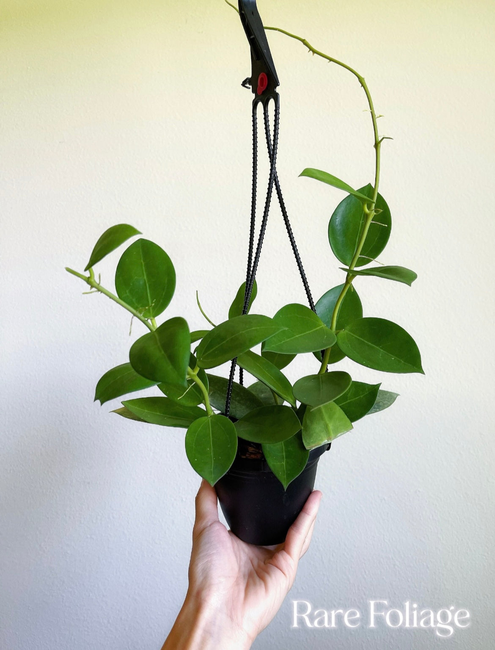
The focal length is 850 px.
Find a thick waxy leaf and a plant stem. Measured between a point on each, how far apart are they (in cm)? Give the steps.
Thick waxy leaf: pixel (380, 346), depth ≈ 73.1 cm
Plant stem: pixel (142, 319), depth ≈ 67.5 cm
Offset in the image plane ≈ 19.8 cm
Depth offset = 73.1 - 67.5 = 5.6 cm
Straight-line distance = √(offset in the image plane² + depth offset²) = √(19.8² + 5.6²) = 20.6 cm
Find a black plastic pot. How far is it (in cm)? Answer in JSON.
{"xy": [263, 496], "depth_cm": 79.5}
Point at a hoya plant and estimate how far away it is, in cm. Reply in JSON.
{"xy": [274, 336], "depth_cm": 71.2}
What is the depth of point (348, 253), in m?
0.775
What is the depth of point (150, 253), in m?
0.698
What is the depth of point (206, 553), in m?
0.848
